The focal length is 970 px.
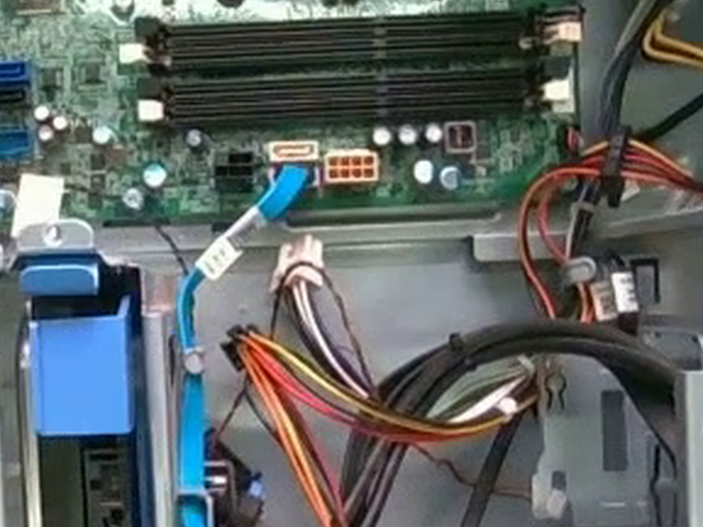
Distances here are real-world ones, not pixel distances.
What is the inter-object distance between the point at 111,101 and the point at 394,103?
10.4 centimetres

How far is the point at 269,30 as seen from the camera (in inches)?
14.01

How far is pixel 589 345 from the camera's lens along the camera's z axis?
11.56 inches

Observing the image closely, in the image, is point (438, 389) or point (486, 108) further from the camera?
point (486, 108)

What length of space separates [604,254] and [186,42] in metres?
0.164

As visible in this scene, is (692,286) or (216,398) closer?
(692,286)

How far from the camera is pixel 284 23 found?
35.7cm

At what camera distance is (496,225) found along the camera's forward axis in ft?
1.241

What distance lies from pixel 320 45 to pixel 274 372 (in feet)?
0.413

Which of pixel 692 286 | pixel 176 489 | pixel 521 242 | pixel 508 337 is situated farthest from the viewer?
pixel 521 242

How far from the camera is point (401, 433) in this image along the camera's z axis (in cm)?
30.0

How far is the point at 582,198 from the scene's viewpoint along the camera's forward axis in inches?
14.15

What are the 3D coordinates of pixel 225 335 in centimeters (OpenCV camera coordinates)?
(-4.8, 2.8, 36.6)

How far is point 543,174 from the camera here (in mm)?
372

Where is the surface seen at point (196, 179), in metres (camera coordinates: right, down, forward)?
(-0.057, -0.031, 0.355)

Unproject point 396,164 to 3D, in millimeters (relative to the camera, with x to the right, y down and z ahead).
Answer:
(16, -36, 364)

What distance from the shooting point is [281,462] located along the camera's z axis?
370 mm

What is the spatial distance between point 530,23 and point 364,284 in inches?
4.34

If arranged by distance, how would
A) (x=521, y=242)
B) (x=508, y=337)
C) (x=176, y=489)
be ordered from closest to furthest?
(x=176, y=489)
(x=508, y=337)
(x=521, y=242)

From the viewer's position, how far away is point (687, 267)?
0.973 feet

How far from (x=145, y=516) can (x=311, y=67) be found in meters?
0.193

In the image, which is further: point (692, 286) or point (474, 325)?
point (474, 325)

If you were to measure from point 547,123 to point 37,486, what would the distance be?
237 mm
